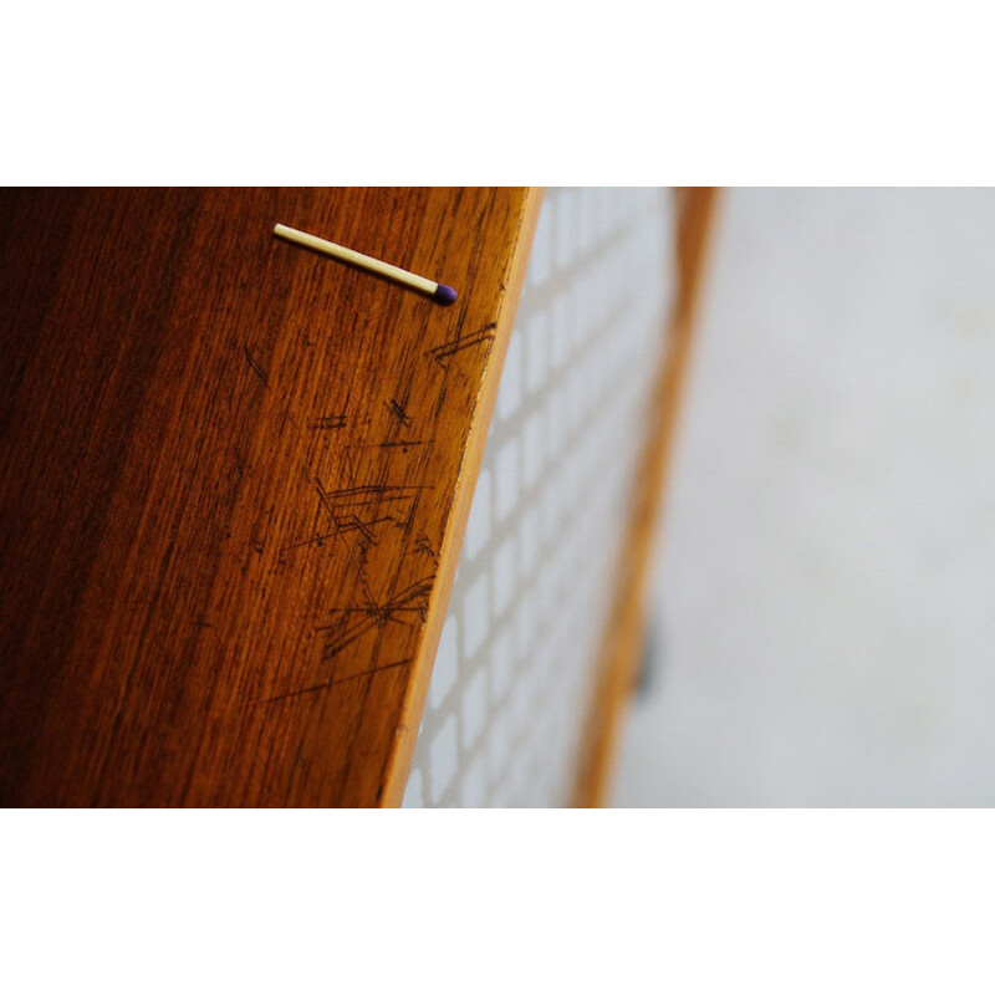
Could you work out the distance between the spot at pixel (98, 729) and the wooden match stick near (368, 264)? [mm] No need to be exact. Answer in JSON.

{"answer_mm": 115}

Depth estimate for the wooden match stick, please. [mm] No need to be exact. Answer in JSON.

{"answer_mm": 280}

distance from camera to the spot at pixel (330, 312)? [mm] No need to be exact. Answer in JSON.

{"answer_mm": 281}

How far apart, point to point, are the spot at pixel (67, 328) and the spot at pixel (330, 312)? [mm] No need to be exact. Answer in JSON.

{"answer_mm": 59}

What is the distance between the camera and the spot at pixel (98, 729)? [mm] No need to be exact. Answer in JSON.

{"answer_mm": 266}

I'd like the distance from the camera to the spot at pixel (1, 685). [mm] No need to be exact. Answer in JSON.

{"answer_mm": 268}

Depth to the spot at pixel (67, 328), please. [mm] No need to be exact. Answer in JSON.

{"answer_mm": 282}

